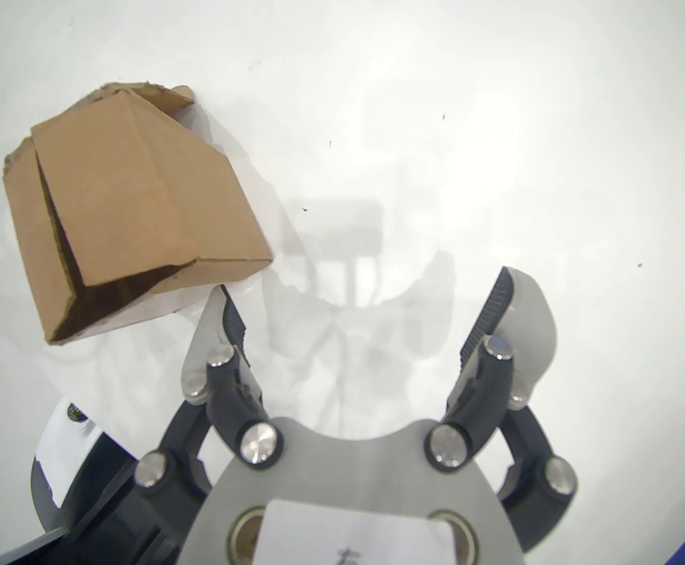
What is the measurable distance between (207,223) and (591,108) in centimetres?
24.9

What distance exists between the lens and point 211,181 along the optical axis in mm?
131

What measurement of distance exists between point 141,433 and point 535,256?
0.31 m

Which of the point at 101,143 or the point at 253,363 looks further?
the point at 253,363

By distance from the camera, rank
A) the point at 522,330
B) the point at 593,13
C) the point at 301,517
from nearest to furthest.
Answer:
1. the point at 301,517
2. the point at 522,330
3. the point at 593,13

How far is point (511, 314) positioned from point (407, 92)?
160mm

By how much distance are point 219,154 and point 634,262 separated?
0.945 feet

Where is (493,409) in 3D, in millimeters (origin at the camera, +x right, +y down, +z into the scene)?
(37, 36, 66)

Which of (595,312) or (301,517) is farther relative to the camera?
(595,312)

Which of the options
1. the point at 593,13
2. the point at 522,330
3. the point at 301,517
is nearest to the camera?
the point at 301,517

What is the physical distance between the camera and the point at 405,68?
0.17m

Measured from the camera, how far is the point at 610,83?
166 mm

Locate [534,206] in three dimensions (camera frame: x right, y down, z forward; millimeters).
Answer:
(121, -42, 169)

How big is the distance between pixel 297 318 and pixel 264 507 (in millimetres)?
128

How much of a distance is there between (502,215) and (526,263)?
0.04m

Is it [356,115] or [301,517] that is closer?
[301,517]

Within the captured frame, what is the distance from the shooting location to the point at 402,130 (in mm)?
169

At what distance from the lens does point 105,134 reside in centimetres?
8.7

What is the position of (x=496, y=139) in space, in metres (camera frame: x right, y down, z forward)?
(0.096, -0.086, 0.168)

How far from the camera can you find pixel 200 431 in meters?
0.07

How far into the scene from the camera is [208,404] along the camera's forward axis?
70 millimetres

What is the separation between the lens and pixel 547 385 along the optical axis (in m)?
0.17

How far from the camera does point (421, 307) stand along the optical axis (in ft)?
0.56
